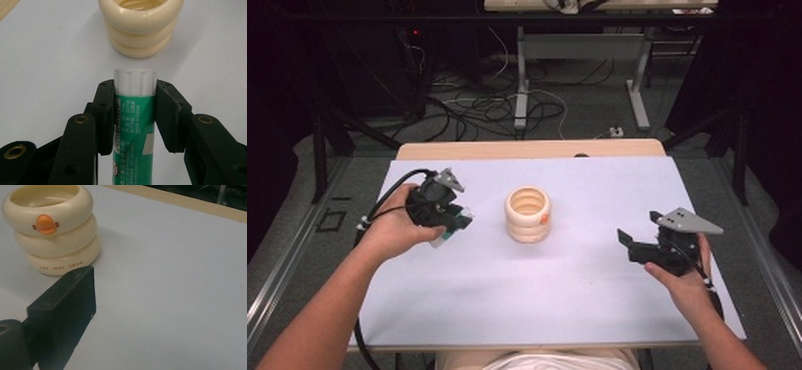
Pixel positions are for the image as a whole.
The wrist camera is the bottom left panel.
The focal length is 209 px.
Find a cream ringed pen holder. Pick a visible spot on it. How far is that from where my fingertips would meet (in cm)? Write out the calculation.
Where the fingertips would meet: pixel (171, 280), depth ~ 11.2 cm
Cream ringed pen holder: pixel (51, 225), depth ~ 22.0 cm
Ahead = object depth - fingertip depth = 22.0 - 11.2 = 10.8 cm
Right of the fingertips ~ -11.8 cm
Down from the fingertips ~ -5.0 cm
Straight-line distance = sqrt(ahead**2 + right**2 + down**2) = sqrt(10.8**2 + (-11.8)**2 + (-5.0)**2) = 16.8 cm
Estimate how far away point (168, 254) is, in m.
0.320
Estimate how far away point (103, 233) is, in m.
0.355
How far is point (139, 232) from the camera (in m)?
0.361
